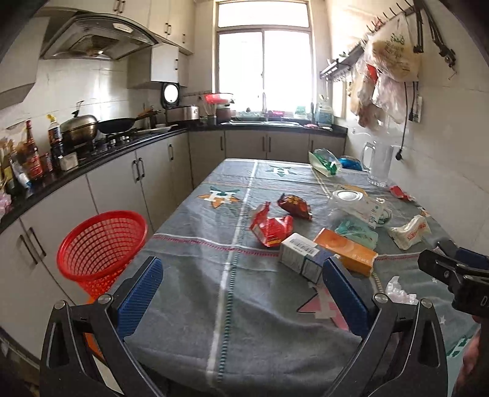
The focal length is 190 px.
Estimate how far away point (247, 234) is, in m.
0.310
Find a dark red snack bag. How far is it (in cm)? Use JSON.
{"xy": [291, 203], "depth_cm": 34.9}
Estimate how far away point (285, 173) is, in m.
0.596
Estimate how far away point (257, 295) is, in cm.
20.0
